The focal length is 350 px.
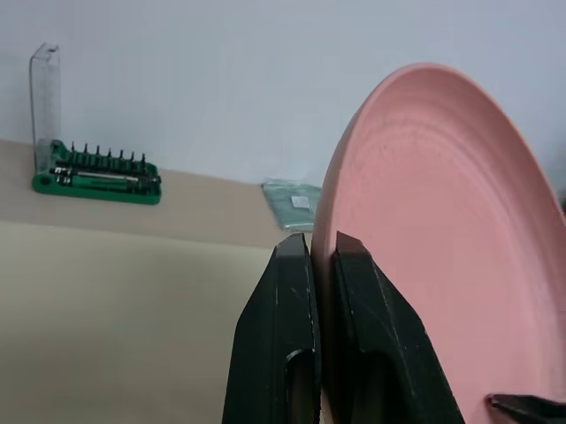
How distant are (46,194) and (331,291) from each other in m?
0.47

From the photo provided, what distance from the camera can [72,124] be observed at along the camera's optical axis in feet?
1.67

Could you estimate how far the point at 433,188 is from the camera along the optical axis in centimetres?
16.8

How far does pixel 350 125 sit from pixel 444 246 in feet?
0.28

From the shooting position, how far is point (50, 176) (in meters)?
0.43

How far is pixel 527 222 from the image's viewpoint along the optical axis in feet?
0.67

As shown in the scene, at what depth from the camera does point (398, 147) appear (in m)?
0.15

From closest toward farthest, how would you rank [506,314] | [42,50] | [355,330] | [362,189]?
[355,330] < [362,189] < [506,314] < [42,50]

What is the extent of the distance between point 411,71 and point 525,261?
0.14m

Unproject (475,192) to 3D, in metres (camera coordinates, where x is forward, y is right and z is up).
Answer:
(0.190, 0.104, 0.012)

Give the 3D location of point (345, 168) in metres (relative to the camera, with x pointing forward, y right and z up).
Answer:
(0.092, 0.016, 0.012)

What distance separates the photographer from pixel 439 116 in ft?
0.55

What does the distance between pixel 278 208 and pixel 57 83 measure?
14.34 inches

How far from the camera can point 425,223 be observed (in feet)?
0.52

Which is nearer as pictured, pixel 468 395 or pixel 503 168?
pixel 468 395

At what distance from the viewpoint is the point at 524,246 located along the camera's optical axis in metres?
0.20

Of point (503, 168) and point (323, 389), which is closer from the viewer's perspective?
point (323, 389)

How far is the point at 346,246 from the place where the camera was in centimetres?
8.1

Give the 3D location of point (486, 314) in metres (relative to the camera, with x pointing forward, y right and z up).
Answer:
(0.175, 0.102, -0.051)

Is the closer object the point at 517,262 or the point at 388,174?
the point at 388,174

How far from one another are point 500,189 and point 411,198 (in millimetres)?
81

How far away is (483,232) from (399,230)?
76 mm

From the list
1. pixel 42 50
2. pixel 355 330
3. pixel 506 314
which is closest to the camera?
pixel 355 330
